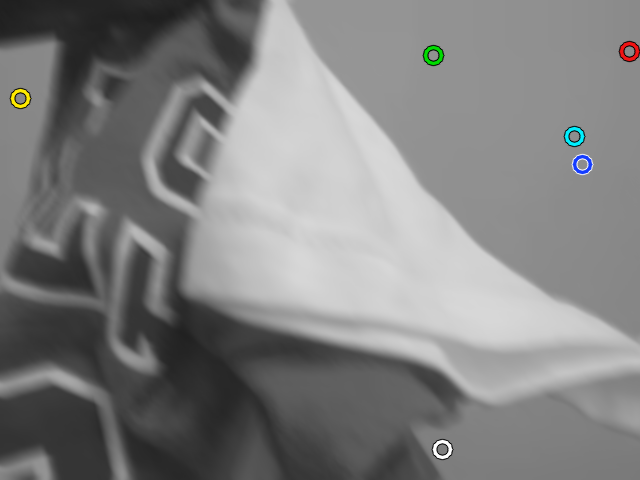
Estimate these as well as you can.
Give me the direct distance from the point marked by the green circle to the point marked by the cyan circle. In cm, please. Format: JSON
{"value_cm": 16.8}
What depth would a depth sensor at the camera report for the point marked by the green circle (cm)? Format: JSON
{"value_cm": 49.5}
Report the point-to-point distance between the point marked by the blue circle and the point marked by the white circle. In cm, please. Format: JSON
{"value_cm": 36.5}
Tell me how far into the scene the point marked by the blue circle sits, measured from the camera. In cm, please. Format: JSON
{"value_cm": 44.7}
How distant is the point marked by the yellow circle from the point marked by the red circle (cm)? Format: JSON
{"value_cm": 65.2}
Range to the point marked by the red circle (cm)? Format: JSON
{"value_cm": 41.8}
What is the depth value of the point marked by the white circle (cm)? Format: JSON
{"value_cm": 54.2}
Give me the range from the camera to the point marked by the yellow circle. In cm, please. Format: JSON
{"value_cm": 51.2}
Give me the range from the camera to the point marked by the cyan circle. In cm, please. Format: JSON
{"value_cm": 44.7}
